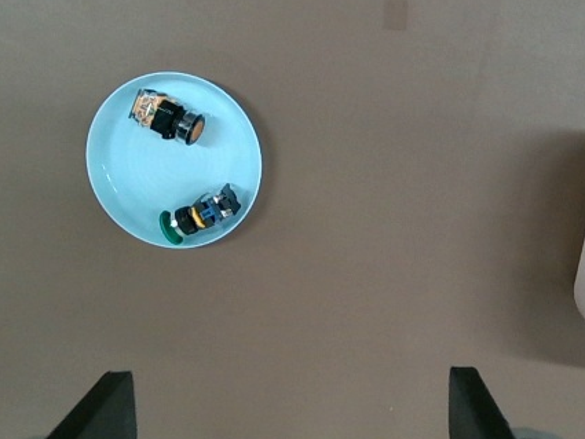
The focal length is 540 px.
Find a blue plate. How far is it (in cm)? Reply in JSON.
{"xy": [146, 175], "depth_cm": 56.9}
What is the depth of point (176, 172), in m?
0.57
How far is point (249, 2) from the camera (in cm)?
53.1
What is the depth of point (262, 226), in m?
0.57
